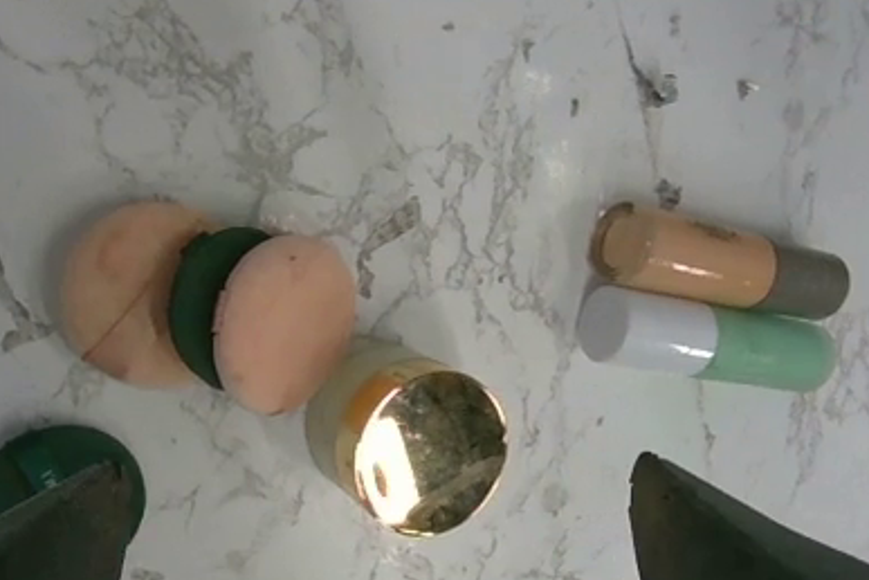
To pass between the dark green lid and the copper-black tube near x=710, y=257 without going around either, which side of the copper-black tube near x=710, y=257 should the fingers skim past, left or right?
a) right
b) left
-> b
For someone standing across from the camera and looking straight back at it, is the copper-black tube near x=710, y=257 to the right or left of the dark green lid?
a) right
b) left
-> b
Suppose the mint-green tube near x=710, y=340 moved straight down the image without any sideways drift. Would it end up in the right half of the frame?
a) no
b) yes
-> b
